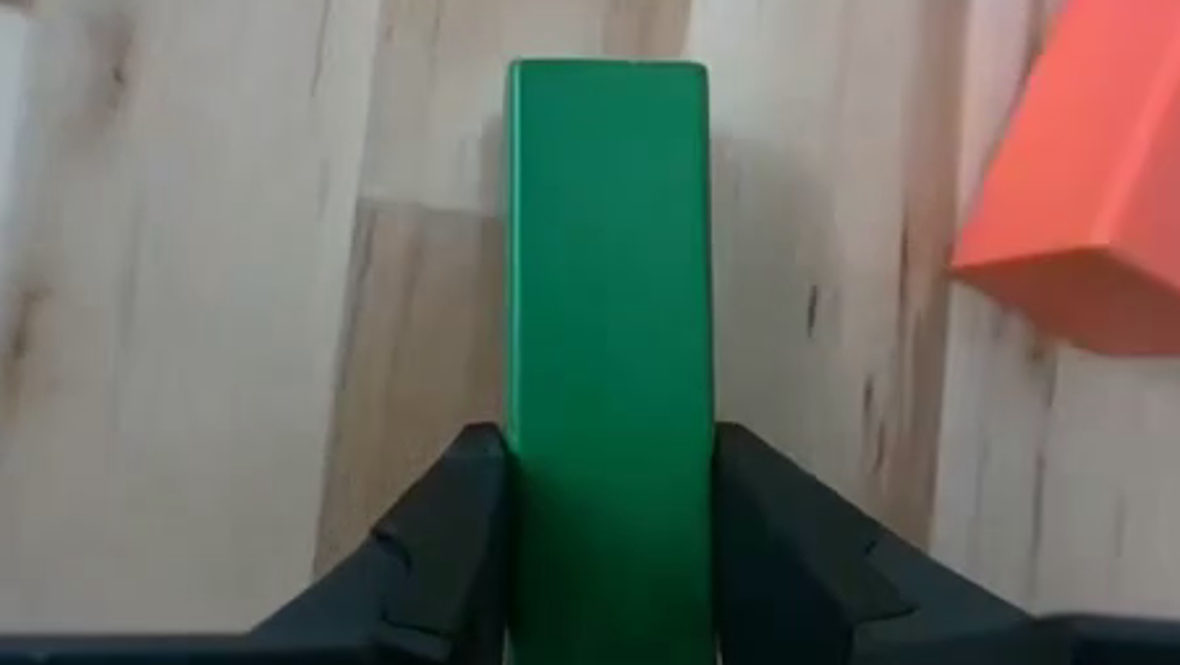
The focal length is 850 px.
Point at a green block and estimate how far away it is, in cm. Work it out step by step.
Pixel: (608, 119)
Endpoints: (508, 382), (709, 380)
Span in the image = √((709 − 508)² + (382 − 380)²) = 201 px
True span ≈ 2.1 cm
Depth = focal length × true span / span in the image = 850 × 2.1 / 201 = 8.9 cm
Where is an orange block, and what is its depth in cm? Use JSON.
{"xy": [1155, 223], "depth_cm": 9.8}
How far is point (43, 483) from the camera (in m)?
0.107
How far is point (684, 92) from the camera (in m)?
0.091
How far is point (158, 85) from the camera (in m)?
0.111
